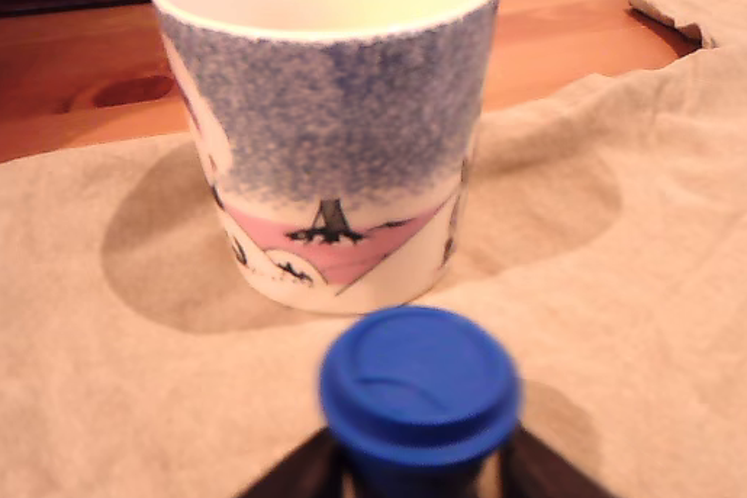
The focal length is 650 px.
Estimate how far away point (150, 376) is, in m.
0.161
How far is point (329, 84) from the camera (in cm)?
13.1
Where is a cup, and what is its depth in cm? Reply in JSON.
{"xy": [331, 127], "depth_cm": 13.9}
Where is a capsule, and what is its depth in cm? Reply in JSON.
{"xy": [419, 399], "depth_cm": 10.3}
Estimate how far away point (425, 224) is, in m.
0.169
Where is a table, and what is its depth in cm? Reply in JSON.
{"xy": [81, 86], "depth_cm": 29.7}
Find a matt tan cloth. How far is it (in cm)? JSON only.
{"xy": [678, 302], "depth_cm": 18.4}
